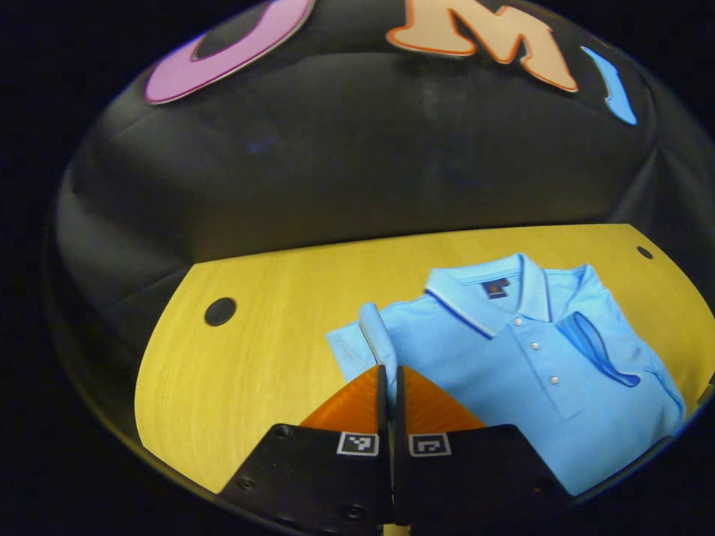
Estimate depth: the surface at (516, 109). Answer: 7.9 inches
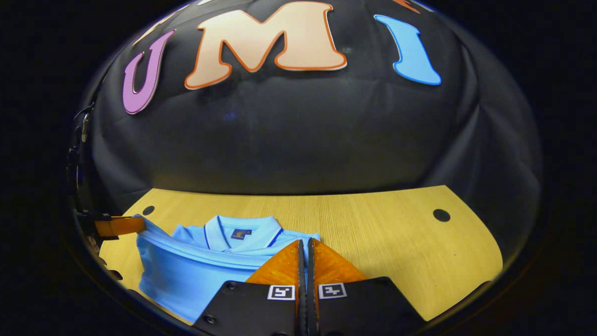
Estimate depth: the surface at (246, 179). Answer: 15.0 inches
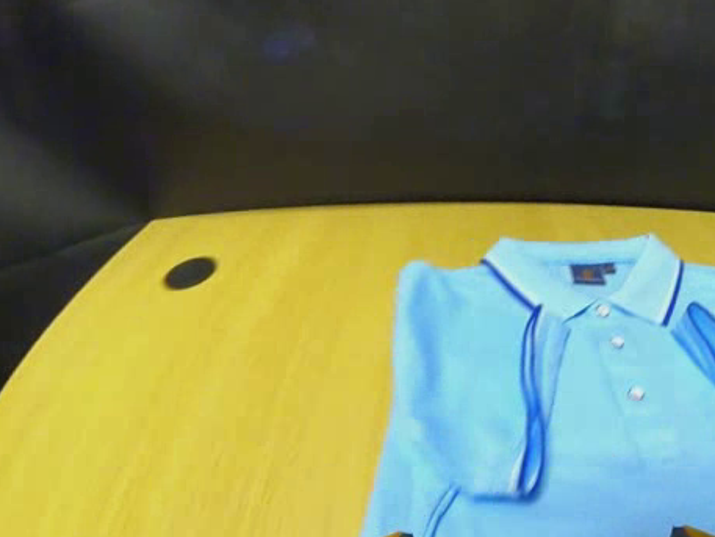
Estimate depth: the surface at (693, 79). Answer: 14.5 inches
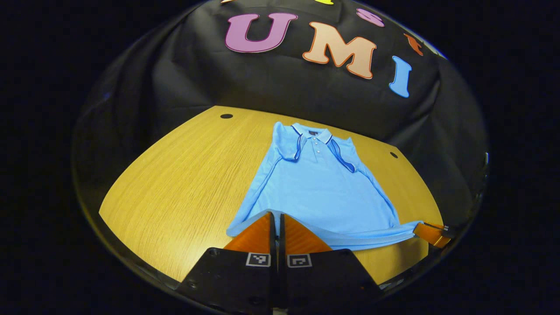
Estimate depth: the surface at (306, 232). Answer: 4.0 inches
